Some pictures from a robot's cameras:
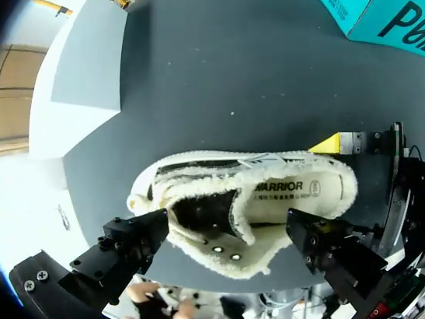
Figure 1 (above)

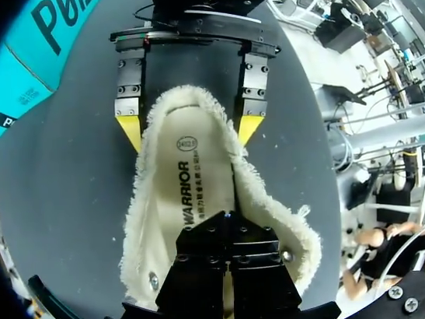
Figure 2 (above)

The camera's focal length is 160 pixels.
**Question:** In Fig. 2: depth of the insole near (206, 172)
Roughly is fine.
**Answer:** 13 centimeters

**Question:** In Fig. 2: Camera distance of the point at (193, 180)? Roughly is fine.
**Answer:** 13 centimeters

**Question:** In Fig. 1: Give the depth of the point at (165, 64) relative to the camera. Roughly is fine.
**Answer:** 22 centimeters

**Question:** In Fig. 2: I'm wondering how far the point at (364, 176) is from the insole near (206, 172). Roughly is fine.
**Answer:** 125 centimeters

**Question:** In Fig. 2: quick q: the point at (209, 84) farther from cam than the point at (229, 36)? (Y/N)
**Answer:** Y

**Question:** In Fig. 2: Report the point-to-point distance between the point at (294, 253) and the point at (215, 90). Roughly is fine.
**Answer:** 17 centimeters

